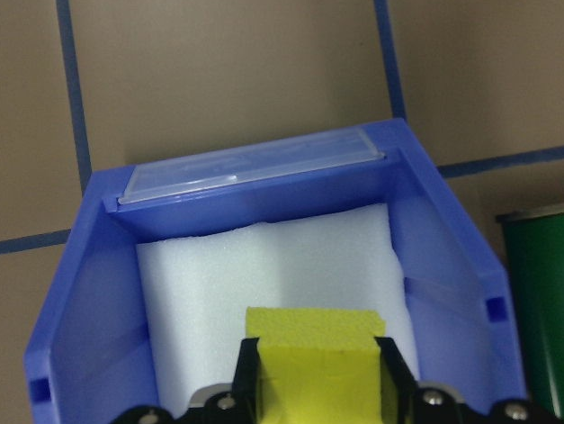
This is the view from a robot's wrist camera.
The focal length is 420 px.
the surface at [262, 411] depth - 142 millimeters
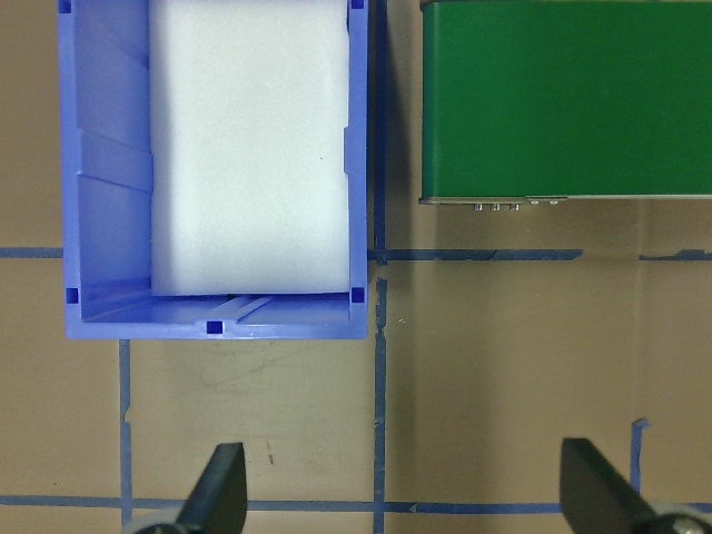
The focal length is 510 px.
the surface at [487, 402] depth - 478 millimeters
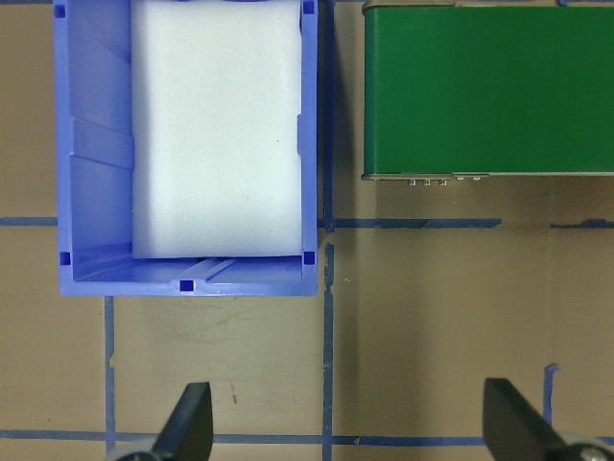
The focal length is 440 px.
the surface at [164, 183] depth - 448 millimeters
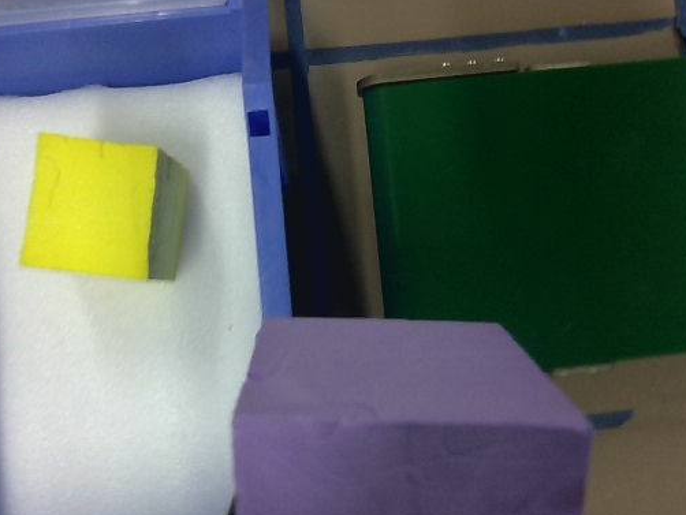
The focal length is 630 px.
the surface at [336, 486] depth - 101 millimeters
